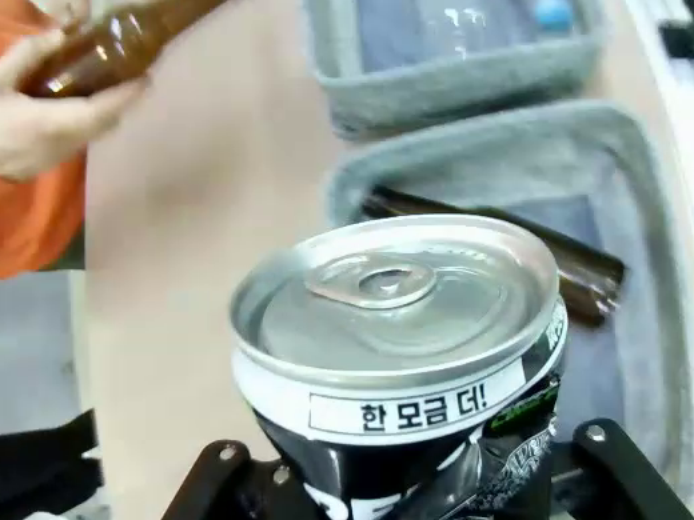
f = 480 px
Could you estimate how far the brown table at (191,282) is from the camera? Answer: 17.7 inches.
How far is pixel (655,2) to the brown table at (191,282)? Answer: 26.0 inches.
Please give distance of pixel (199,148) from pixel (690,454). Answer: 19.5 inches.
Quick one: pixel (690,454) or pixel (642,78), which is farther out from the camera? Answer: Pixel (642,78).
I need the actual distance from pixel (187,175) to pixel (642,78), not the on-screen one. Answer: 17.4 inches.
